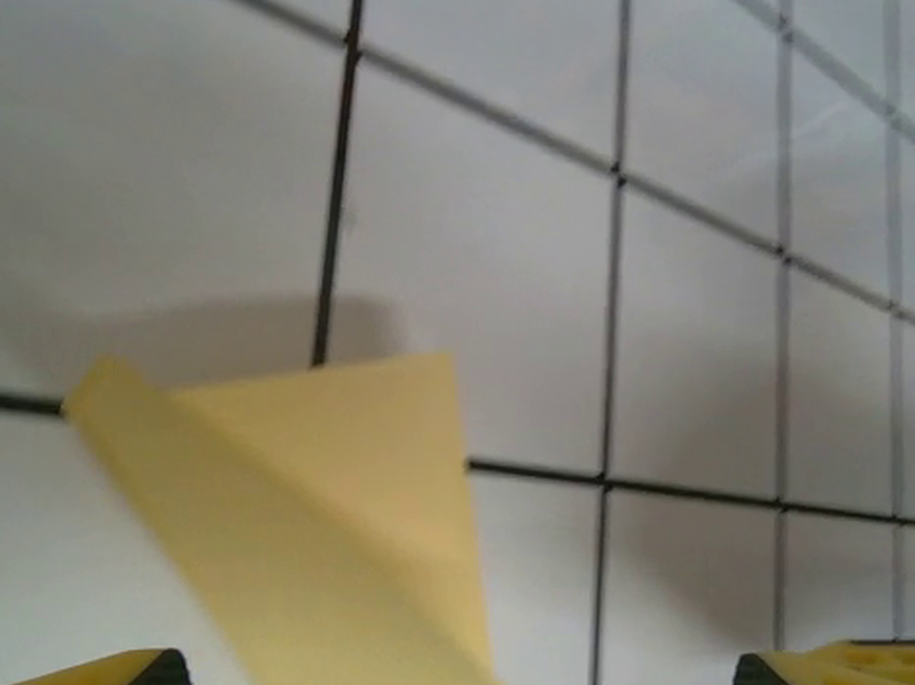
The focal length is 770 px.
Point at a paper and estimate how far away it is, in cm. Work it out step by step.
Pixel: (348, 609)
Edges: (243, 661), (468, 503)
Apparent size = √((468 - 243)² + (661 - 503)²) = 275 px
Physical size ≈ 6.8 cm
Depth = focal length · physical size / apparent size = 770 · 6.8 / 275 = 19.0 cm
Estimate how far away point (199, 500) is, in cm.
15.8
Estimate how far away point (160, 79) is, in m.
0.164
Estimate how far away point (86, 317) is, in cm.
15.2
